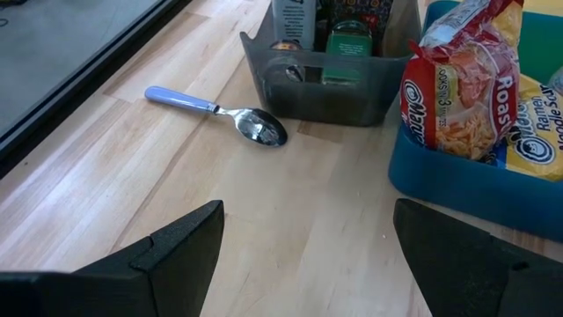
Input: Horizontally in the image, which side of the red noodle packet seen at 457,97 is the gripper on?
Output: Left
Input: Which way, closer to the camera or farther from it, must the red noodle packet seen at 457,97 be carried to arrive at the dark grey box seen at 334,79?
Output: Farther
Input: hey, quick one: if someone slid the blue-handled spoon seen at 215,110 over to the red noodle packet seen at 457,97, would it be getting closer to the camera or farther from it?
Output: Closer
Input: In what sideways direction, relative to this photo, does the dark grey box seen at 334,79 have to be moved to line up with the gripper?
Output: Left
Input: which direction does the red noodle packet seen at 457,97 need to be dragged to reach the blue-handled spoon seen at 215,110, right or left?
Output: Left
